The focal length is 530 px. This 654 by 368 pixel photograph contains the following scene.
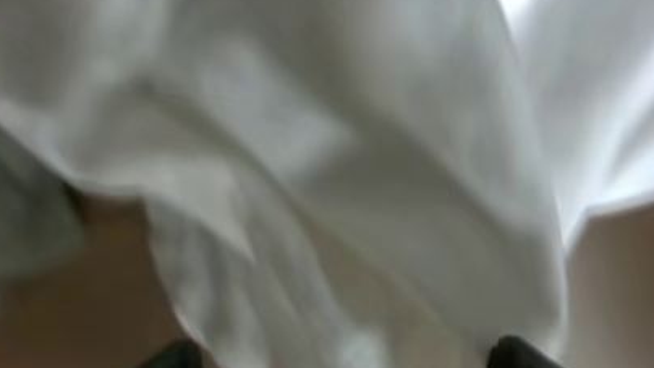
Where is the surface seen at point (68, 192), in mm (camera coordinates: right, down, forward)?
(-86, 3, 178)

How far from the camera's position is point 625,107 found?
17.8cm

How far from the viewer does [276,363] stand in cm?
19.6

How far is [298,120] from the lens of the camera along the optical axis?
161 millimetres

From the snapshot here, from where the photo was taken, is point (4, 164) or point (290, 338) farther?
point (290, 338)

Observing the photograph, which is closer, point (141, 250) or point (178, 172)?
point (178, 172)

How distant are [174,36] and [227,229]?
0.209 feet

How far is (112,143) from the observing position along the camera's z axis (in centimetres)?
16.0

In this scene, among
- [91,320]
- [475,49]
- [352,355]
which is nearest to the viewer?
[475,49]

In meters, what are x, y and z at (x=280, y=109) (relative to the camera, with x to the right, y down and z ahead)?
(-0.014, -0.023, 0.160)

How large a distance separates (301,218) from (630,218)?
0.462 feet

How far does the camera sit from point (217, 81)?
158 mm

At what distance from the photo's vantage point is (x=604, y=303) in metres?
0.23

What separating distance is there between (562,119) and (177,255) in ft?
0.48

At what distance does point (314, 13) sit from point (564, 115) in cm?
9.4

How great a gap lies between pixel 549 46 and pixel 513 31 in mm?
15

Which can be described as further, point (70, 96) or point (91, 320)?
point (91, 320)

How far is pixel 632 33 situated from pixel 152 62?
153 millimetres

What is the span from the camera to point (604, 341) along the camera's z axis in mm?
243

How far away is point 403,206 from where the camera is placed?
0.17m

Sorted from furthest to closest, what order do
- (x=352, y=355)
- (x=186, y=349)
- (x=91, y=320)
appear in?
(x=91, y=320) → (x=352, y=355) → (x=186, y=349)

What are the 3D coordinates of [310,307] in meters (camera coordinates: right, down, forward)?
(-0.006, 0.042, 0.179)

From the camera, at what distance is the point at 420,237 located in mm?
166
